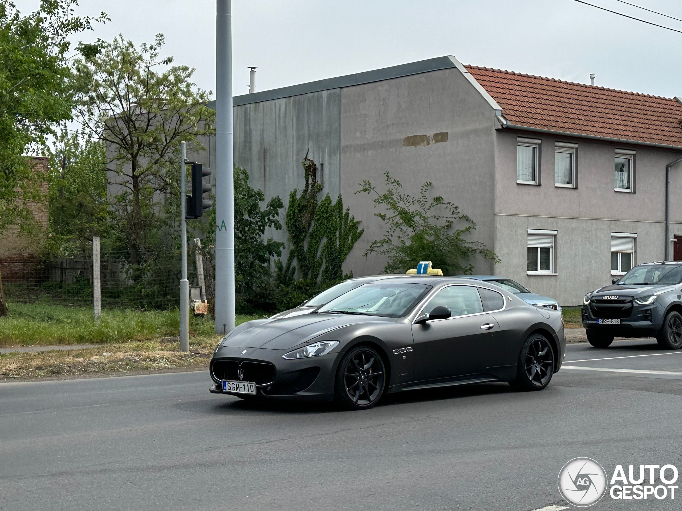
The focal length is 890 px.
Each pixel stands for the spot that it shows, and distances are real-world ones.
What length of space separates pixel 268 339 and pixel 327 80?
80.1 feet

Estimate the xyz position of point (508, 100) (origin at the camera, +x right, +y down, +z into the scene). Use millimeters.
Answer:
(5219, -4809, 27609)

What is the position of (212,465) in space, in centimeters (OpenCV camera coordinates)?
(-96, 157, 663)

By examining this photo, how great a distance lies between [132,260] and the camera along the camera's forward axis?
27.4 m

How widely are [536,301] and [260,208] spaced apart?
17.0 metres

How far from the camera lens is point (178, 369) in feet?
46.4

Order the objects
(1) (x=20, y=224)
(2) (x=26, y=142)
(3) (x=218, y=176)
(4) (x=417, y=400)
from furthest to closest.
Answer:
1. (1) (x=20, y=224)
2. (2) (x=26, y=142)
3. (3) (x=218, y=176)
4. (4) (x=417, y=400)

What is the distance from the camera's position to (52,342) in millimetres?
17016

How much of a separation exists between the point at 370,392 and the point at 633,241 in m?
24.2

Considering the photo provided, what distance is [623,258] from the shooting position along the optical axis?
3112cm

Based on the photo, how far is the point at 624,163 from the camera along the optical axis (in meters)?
31.1

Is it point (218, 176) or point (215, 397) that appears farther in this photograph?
point (218, 176)

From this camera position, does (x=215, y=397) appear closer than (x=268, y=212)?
Yes

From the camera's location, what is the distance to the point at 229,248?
674 inches

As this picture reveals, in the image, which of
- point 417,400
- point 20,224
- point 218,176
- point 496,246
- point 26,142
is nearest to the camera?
point 417,400

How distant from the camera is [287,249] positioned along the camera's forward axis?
111 ft

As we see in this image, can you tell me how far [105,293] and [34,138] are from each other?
4538mm

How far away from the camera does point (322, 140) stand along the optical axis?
1289 inches

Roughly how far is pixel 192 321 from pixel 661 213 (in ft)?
65.8

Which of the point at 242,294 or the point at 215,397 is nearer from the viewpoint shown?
the point at 215,397

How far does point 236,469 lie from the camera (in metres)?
6.52

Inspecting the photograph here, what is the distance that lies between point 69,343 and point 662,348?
38.5 feet

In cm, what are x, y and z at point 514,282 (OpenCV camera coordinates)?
(397, 61, 2038)
